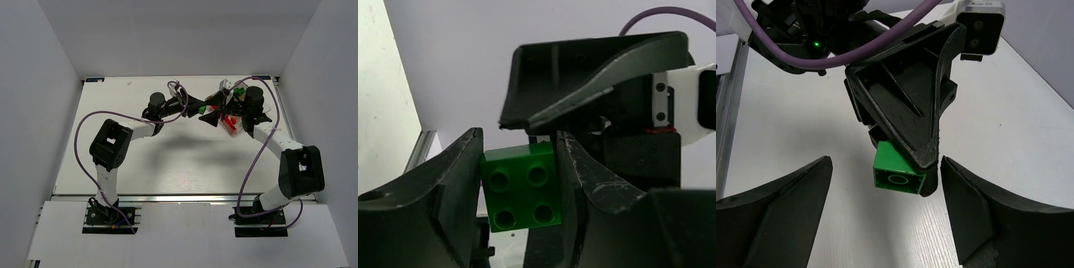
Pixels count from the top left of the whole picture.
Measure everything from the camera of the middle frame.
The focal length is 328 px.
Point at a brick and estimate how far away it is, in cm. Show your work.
Position in the image: (521, 188)
Edge pixels: (515, 147), (527, 228)
Size in pixels = √((527 − 515)² + (228 − 147)²) = 82 px
Actual size ≈ 3.4 cm
Distance = focal length × actual size ÷ size in pixels = 328 × 3.4 ÷ 82 = 13.6 cm
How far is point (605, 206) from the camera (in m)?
0.063
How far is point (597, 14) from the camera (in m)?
0.622
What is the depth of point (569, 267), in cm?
10.3
